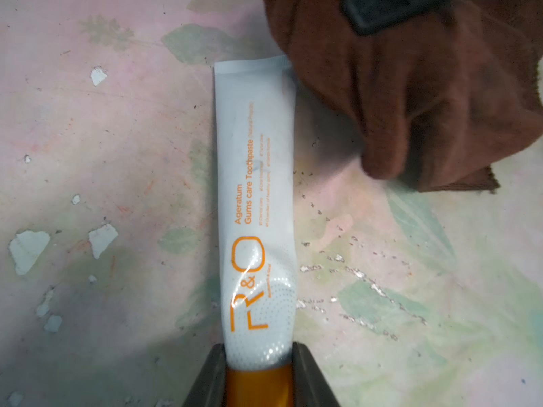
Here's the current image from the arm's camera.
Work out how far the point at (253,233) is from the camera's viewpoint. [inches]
About 4 inches from the camera.
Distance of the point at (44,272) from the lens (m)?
Approximately 0.10 metres.
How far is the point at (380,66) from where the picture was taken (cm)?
8 centimetres or so.
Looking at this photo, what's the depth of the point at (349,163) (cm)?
Around 14 centimetres.
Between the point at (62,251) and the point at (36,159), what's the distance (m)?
I get 0.05 metres.
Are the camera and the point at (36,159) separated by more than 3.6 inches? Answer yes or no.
yes
